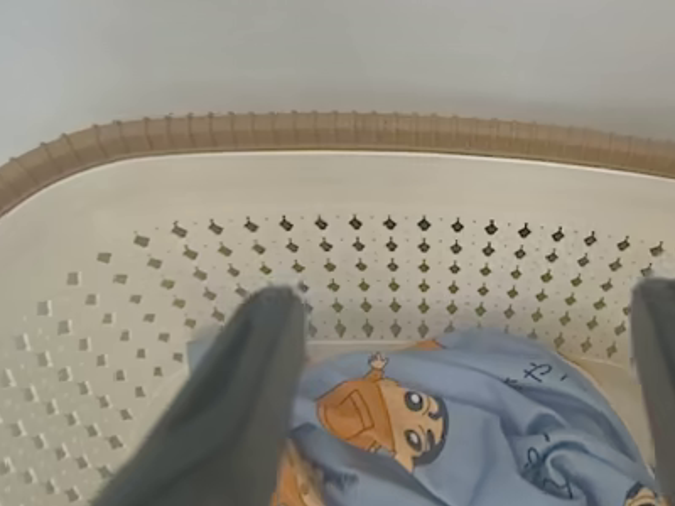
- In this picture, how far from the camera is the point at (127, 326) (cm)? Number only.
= 33.4
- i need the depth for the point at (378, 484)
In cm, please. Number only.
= 28.9
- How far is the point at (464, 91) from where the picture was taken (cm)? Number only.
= 28.4
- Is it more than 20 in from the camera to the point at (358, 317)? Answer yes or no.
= no
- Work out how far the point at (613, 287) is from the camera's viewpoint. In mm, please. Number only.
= 310
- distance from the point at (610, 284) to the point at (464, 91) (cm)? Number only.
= 9.5
